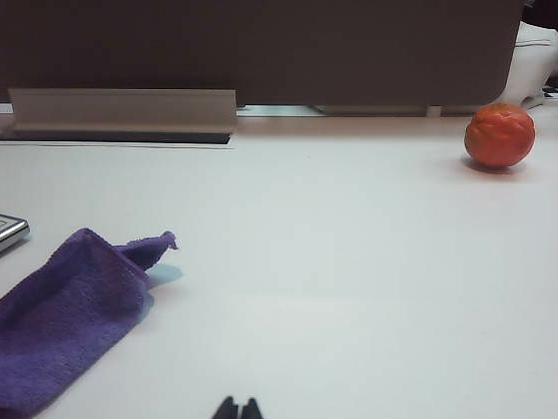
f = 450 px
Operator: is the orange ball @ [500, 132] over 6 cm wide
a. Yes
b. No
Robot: a.
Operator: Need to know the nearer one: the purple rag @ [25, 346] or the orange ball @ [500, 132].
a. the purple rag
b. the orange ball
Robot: a.
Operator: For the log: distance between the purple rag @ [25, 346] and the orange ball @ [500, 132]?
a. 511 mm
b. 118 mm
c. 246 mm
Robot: a.
